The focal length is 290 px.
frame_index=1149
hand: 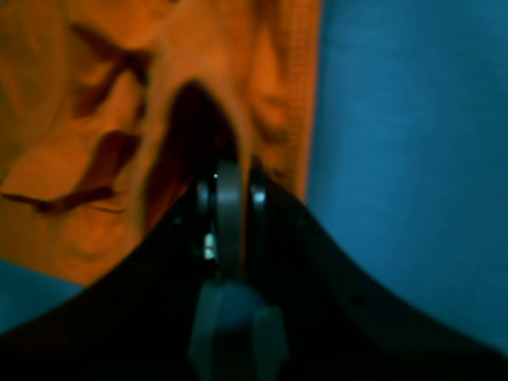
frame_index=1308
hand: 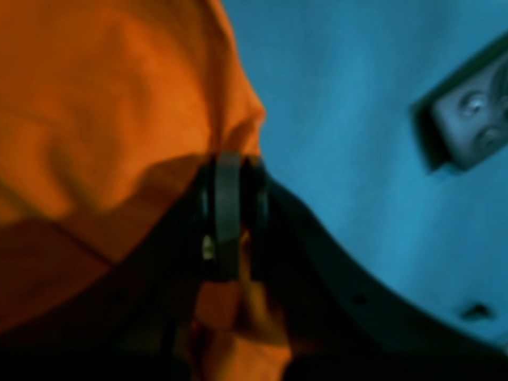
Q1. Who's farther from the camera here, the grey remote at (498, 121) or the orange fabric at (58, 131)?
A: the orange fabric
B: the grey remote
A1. B

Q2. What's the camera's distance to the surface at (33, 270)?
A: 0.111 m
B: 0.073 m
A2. A

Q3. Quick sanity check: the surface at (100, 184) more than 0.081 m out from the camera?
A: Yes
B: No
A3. A

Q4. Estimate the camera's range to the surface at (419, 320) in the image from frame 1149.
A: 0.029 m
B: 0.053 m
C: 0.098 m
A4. B

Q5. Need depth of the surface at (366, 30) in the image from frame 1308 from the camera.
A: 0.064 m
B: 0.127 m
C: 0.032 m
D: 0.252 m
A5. B

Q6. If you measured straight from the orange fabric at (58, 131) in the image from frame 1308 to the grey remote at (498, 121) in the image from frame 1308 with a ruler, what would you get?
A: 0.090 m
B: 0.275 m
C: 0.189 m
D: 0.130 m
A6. C

